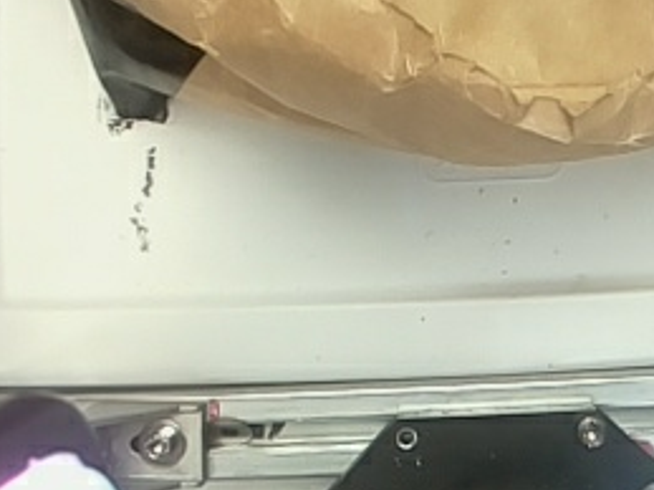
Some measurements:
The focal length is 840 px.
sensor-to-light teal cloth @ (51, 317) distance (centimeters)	not in frame
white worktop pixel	(506, 241)
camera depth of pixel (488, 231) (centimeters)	28.2
